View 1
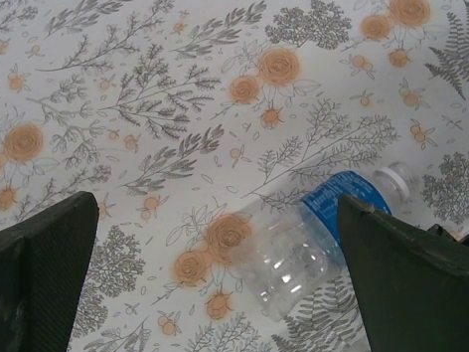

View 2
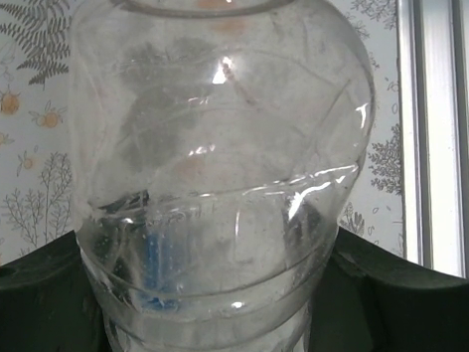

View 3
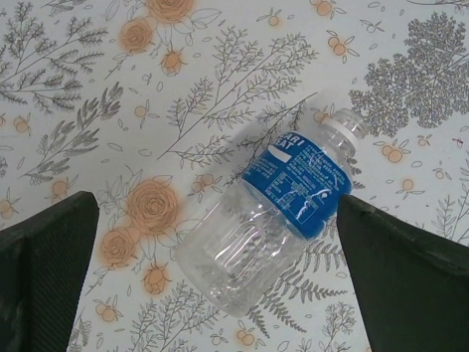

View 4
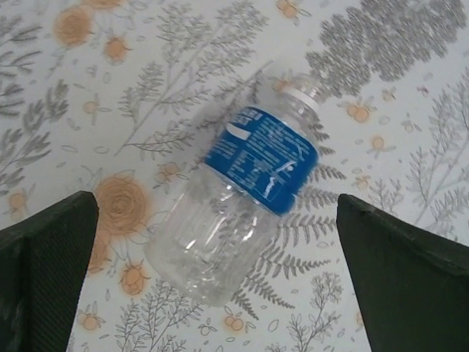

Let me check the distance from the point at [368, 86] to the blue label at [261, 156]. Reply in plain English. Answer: The real-world distance between the point at [368, 86] and the blue label at [261, 156] is approximately 12.3 cm.
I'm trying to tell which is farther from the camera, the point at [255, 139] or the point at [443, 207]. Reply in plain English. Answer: Of the point at [255, 139] and the point at [443, 207], the one with the larger depth is the point at [443, 207].
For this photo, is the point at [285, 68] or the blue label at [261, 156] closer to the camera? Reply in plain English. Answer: Measured from the camera, the closer of the point at [285, 68] and the blue label at [261, 156] is the blue label at [261, 156].
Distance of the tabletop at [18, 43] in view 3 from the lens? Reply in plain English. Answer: Relative to the camera, the tabletop at [18, 43] in view 3 sits at a depth of 31.1 cm.
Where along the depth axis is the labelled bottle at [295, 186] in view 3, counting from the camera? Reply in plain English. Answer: The range from the camera to the labelled bottle at [295, 186] in view 3 is 25.0 cm.
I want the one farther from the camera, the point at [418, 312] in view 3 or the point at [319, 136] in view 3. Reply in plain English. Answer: For the point at [418, 312] in view 3 versus the point at [319, 136] in view 3, the deeper object is the point at [319, 136] in view 3.
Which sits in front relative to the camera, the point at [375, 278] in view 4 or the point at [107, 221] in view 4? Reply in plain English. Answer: Of the point at [375, 278] in view 4 and the point at [107, 221] in view 4, the one in front from the camera's view is the point at [375, 278] in view 4.
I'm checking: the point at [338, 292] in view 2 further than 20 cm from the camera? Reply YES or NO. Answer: NO
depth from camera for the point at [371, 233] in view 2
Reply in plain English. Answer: Along the camera's viewing axis, the point at [371, 233] in view 2 is 30.4 cm out.
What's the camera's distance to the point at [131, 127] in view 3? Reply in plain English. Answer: Measured from the camera, the point at [131, 127] in view 3 is 31.1 cm away.
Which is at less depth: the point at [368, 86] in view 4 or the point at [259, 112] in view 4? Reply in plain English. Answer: In the depth comparison of the point at [368, 86] in view 4 and the point at [259, 112] in view 4, the closer one is the point at [259, 112] in view 4.
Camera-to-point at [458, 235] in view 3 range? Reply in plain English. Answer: The point at [458, 235] in view 3 is at a depth of 31.4 cm.
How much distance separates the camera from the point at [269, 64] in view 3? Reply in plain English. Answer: From where the picture was taken, the point at [269, 64] in view 3 is about 31.5 cm away.
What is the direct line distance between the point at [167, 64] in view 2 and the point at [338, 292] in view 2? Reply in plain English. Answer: The distance separating the point at [167, 64] in view 2 and the point at [338, 292] in view 2 is roughly 26.8 cm.
